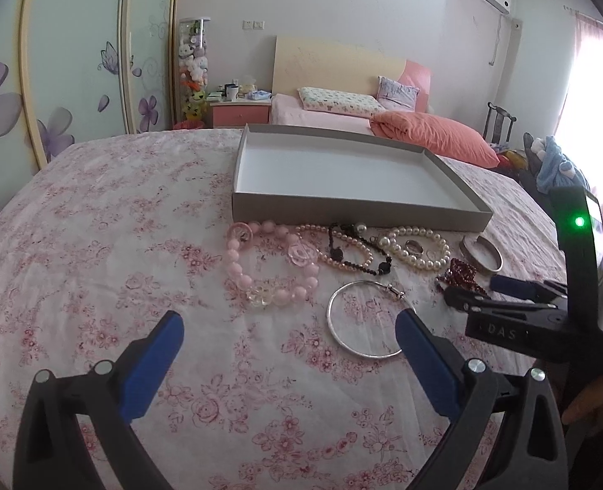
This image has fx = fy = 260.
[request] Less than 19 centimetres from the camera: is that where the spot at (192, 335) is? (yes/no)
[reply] yes
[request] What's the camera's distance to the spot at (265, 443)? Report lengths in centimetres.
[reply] 11
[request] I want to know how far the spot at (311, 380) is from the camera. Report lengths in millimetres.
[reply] 140
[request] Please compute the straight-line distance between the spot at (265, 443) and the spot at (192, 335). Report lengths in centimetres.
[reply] 8
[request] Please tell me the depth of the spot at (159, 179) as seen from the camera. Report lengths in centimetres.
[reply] 28
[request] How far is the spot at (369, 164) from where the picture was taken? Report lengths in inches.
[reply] 15
